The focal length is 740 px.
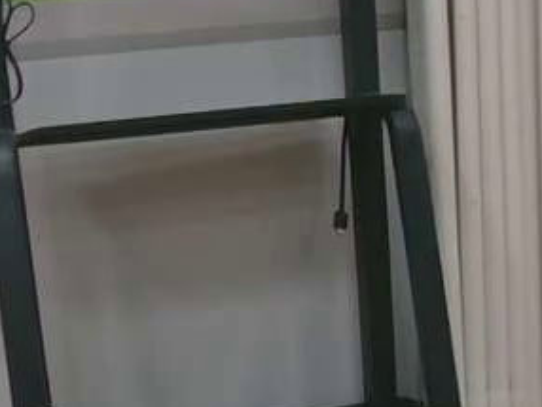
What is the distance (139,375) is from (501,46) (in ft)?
2.461

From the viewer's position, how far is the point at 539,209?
1.184 m

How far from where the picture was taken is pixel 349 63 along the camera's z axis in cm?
113.1

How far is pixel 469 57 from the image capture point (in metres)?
1.124

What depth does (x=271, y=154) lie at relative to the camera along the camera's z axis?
3.977 feet

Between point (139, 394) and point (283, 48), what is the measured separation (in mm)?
607

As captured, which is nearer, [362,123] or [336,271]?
[362,123]

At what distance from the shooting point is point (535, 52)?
1156 mm

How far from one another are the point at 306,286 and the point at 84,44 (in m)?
0.527

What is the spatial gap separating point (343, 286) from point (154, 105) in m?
0.437

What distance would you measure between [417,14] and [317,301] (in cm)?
48.1

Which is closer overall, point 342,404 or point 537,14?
point 537,14

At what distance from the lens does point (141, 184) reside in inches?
45.71

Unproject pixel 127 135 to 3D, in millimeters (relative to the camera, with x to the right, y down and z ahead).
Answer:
(-167, -79, 859)

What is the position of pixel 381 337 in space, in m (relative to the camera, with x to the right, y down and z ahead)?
(0.171, 0.211, 1.169)

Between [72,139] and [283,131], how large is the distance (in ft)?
1.460

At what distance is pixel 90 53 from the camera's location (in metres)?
1.126

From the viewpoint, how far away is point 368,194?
1.143m

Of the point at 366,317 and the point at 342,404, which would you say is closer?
the point at 366,317

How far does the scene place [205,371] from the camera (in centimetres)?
121.7

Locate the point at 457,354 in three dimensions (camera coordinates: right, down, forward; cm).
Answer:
(28.6, 23.6, 116.6)
